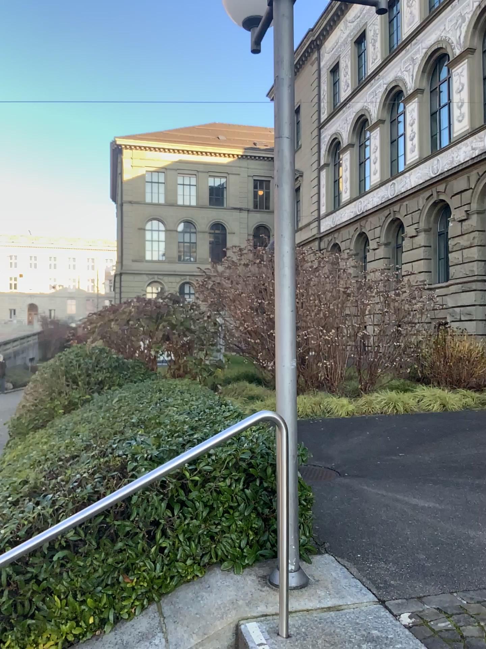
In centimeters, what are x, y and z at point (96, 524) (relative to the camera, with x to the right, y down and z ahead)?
(-80, 114, 299)

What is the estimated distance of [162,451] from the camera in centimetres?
356

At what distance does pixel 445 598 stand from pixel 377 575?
0.38 metres

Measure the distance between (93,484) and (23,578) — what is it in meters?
0.60

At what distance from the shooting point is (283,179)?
2.80m

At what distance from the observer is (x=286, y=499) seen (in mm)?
2391

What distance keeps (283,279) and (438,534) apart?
2.03 meters

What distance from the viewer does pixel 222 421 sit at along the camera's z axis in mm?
3973

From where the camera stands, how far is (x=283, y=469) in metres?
2.38

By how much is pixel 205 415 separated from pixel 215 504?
950 millimetres

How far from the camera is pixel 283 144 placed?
9.06 ft

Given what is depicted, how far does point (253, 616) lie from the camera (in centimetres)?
254

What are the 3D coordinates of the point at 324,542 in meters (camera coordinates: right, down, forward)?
(0.52, 1.42, 3.43)

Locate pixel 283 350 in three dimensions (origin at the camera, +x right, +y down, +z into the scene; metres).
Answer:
(0.22, 0.17, 2.86)

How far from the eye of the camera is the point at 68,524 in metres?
2.29

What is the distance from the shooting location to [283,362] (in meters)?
2.86

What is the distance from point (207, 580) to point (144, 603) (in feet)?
1.22
